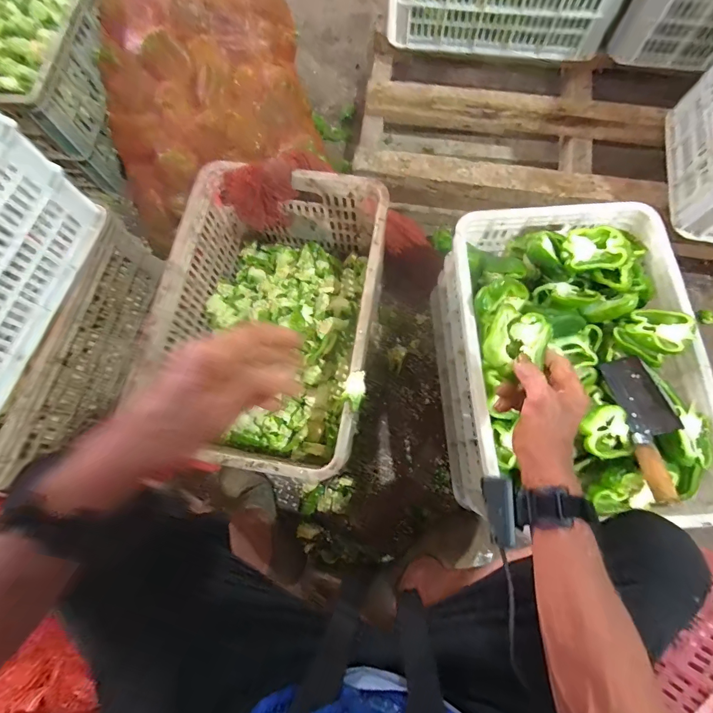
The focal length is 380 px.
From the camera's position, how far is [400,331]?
89.7 cm

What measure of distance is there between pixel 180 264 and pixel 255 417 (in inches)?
12.09

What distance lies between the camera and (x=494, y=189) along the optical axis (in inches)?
31.69

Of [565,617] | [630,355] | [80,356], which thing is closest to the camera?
[565,617]

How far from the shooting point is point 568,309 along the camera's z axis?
2.067 ft

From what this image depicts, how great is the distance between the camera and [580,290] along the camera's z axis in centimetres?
61.8

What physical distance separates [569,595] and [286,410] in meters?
0.50

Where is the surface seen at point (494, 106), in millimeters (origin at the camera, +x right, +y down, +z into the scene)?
(331, -601, 900)

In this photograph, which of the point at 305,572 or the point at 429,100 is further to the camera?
the point at 429,100

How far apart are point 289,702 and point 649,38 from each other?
51.22 inches

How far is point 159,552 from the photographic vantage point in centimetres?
33.3

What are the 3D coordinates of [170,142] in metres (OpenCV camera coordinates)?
(-0.392, -0.450, 0.789)

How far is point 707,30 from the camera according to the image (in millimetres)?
782

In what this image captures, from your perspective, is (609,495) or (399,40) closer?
(609,495)

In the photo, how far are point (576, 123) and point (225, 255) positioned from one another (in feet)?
2.82

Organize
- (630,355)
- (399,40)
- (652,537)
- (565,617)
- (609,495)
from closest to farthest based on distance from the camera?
(565,617)
(652,537)
(609,495)
(630,355)
(399,40)

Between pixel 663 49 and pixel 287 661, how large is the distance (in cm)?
130.3

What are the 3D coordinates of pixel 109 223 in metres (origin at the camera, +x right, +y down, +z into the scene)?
(-0.439, -0.237, 0.666)

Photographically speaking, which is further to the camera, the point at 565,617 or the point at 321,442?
the point at 321,442

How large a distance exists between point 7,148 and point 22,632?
595 millimetres

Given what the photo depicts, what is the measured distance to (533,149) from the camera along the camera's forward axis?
35.18 inches

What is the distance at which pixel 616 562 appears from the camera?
0.43 metres

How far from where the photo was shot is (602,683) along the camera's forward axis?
0.29 m
